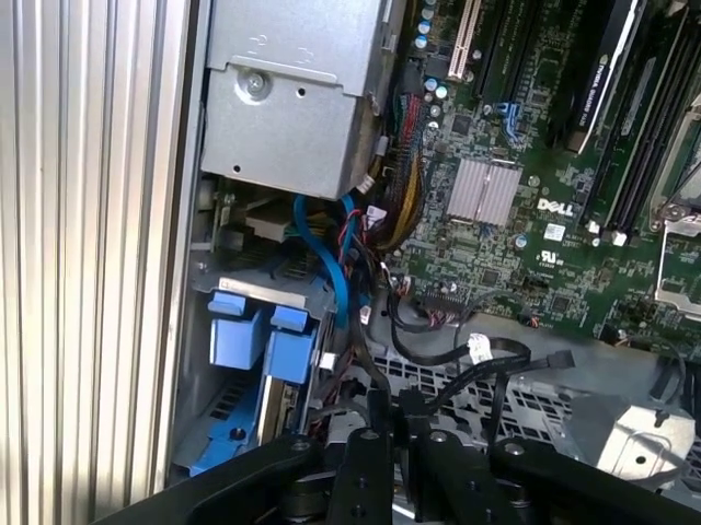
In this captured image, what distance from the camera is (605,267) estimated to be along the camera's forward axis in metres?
0.320

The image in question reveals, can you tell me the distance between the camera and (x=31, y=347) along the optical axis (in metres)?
0.221

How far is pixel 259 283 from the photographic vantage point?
0.707 feet

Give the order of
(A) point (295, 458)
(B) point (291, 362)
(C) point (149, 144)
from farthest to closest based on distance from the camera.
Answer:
(B) point (291, 362) > (C) point (149, 144) > (A) point (295, 458)

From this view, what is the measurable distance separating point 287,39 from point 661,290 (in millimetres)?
286

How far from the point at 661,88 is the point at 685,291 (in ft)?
0.485

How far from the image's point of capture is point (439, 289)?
33.8 centimetres

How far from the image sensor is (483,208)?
30.9cm

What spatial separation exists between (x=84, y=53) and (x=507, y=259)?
285 millimetres

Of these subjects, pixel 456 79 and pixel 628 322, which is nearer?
pixel 456 79

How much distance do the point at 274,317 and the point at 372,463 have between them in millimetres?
122

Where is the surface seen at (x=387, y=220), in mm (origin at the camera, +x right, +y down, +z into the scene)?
(21, -29, 261)

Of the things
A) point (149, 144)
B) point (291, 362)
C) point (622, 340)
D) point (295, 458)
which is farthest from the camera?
point (622, 340)

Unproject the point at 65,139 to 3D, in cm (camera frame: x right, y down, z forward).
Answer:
(-12.4, -5.6, 18.6)

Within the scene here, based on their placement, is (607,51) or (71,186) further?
(607,51)

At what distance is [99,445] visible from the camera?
0.764 feet

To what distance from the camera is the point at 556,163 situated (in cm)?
30.4

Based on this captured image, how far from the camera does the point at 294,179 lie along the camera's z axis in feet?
0.608

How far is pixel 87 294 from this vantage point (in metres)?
0.206

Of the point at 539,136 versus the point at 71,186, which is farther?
the point at 539,136

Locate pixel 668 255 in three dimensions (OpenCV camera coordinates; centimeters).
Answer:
(23.1, -0.9, 31.2)

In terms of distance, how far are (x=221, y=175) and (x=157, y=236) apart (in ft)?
0.136

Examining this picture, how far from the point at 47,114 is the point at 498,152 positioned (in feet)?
0.867
